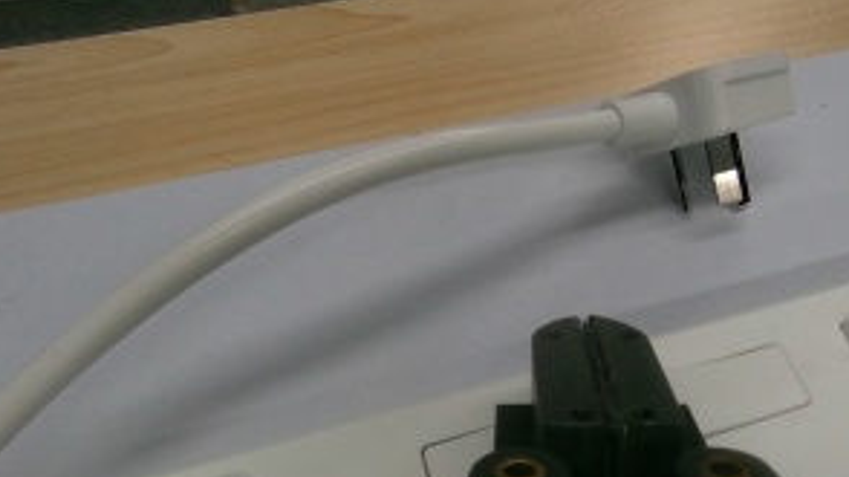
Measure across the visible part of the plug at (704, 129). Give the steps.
Actual size ≈ 3.3 cm
Endpoints: (693, 72), (719, 202)
Size in the image = √((719 − 693)² + (202 − 72)²) = 133 px
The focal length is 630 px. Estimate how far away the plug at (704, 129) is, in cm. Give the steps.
Depth = focal length × actual size / size in the image = 630 × 3.3 / 133 = 15.6 cm
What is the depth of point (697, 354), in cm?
12.4
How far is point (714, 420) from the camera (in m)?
0.117
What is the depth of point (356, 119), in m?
0.215
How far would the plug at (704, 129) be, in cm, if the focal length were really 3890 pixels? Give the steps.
Depth = focal length × actual size / size in the image = 3890 × 3.3 / 133 = 96.5 cm
